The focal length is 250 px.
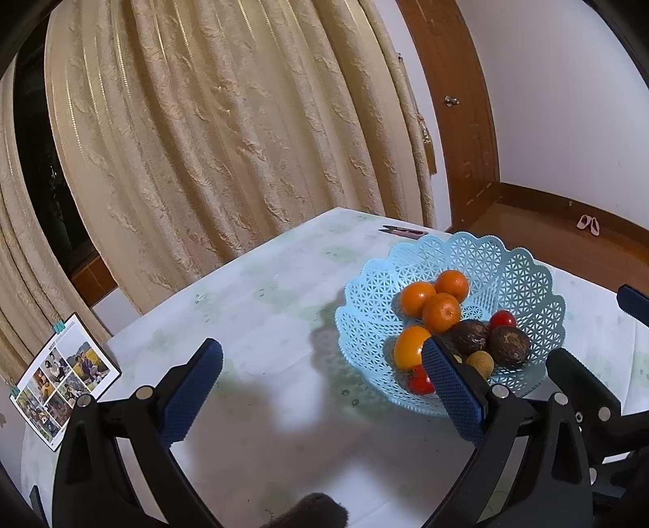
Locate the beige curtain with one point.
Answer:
(226, 134)

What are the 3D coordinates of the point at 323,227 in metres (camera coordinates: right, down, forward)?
(0.002, -0.087, 0.531)

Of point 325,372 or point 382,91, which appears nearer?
point 325,372

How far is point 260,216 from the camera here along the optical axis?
72.8 cm

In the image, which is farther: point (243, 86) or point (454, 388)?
point (243, 86)

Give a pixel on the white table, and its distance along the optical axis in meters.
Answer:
(275,309), 0.351 meters

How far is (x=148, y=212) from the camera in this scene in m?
0.493

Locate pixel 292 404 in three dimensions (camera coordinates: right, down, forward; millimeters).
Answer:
(-28, 131, 215)

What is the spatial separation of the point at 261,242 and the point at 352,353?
0.634 meters

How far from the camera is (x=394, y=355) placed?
0.200 metres

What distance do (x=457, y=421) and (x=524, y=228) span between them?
208.4cm

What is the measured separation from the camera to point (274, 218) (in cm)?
69.9

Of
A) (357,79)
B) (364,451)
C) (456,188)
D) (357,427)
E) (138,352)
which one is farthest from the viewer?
(456,188)

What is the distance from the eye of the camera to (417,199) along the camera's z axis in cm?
95.0

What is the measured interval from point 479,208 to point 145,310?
2.154 metres

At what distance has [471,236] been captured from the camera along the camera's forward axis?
0.253 m

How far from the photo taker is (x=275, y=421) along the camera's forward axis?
203mm

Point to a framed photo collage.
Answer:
(60, 380)

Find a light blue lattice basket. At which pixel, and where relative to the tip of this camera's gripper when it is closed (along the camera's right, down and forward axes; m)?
(523, 268), offset (0.210, -0.034, 0.067)

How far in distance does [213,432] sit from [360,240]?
0.375 metres

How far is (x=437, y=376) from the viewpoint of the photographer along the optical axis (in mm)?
90
